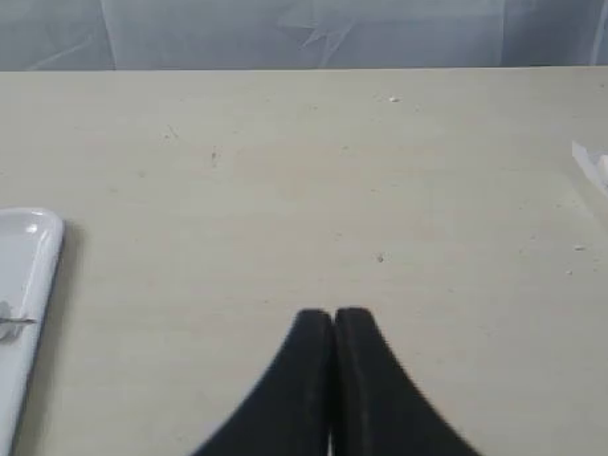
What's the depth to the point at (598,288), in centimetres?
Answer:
Approximately 38.8 centimetres.
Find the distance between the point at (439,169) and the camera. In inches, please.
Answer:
19.8 inches or so.
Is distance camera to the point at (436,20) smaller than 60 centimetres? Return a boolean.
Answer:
false
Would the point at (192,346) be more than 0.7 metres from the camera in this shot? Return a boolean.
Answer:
false
